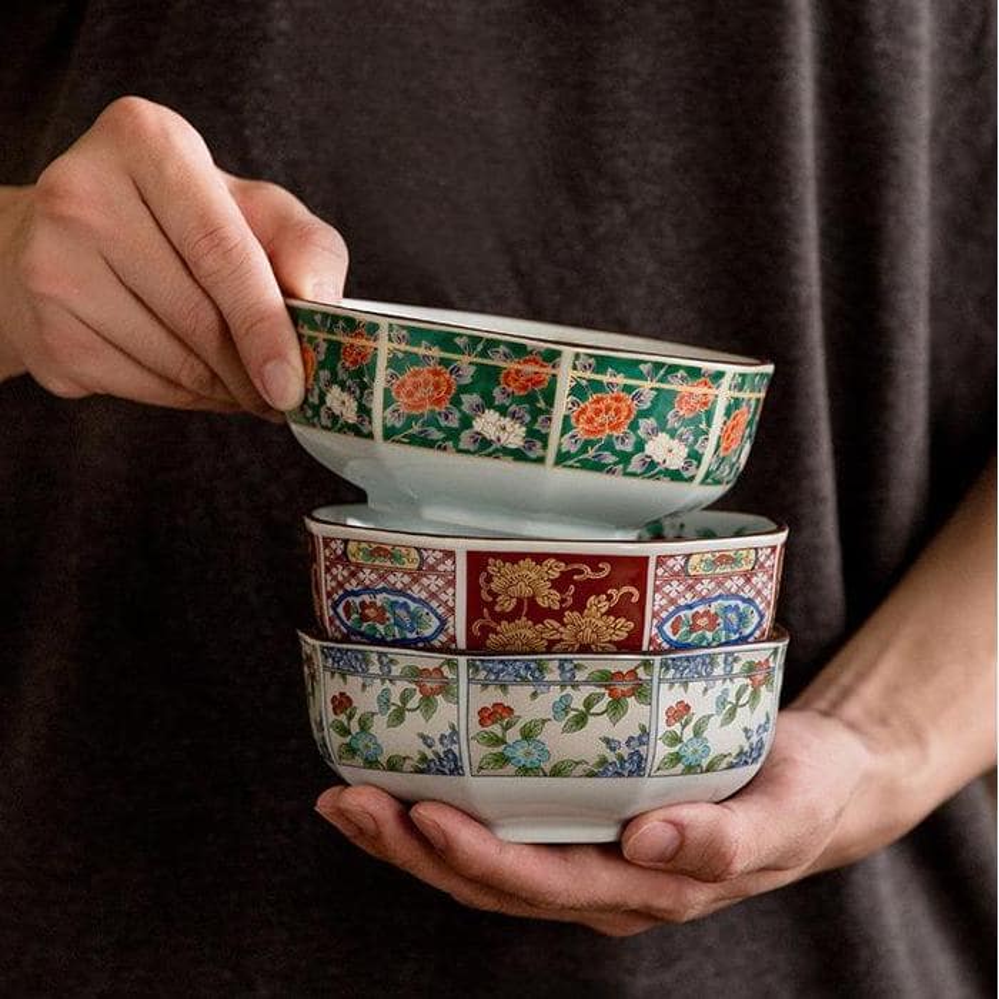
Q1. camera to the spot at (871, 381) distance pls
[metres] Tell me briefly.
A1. The spot at (871, 381) sits 0.863 metres from the camera.

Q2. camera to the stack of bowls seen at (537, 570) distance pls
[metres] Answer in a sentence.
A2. The stack of bowls seen at (537, 570) sits 0.652 metres from the camera.

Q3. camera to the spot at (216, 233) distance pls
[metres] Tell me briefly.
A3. The spot at (216, 233) sits 0.657 metres from the camera.

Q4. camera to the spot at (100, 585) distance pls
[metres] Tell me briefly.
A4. The spot at (100, 585) sits 0.835 metres from the camera.

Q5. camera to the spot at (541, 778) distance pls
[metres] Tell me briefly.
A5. The spot at (541, 778) sits 0.666 metres from the camera.

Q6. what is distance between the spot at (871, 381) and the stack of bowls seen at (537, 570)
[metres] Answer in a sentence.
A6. Going straight from the spot at (871, 381) to the stack of bowls seen at (537, 570) covers 0.262 metres.

